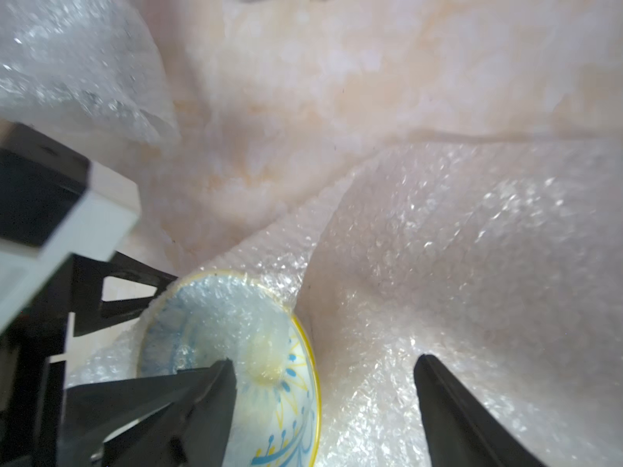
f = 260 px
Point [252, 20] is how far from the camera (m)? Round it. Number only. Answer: 0.25
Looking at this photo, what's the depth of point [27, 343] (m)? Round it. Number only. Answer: 0.13
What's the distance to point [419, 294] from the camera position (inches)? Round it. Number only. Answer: 7
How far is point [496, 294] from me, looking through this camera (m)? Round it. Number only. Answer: 0.15
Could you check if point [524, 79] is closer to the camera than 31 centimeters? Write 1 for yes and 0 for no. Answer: 1
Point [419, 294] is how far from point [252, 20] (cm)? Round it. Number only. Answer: 28
